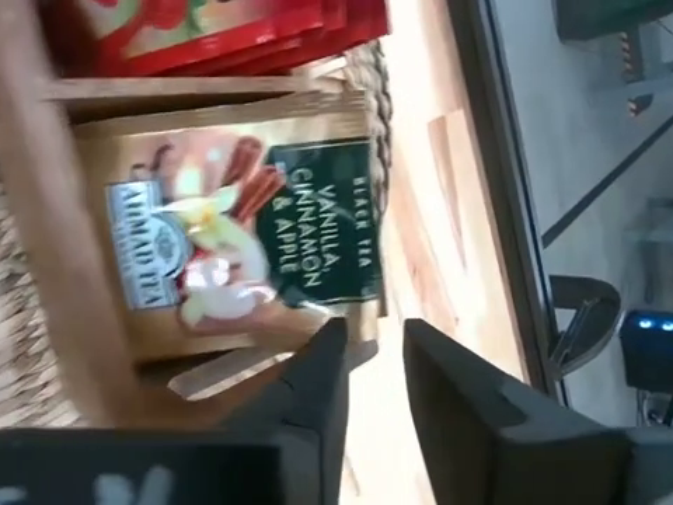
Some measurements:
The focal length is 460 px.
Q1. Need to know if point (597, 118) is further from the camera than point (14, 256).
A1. yep

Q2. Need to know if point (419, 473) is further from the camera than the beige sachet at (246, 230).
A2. yep

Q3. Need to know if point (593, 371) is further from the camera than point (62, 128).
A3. yep

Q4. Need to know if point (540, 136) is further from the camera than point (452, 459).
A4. yep

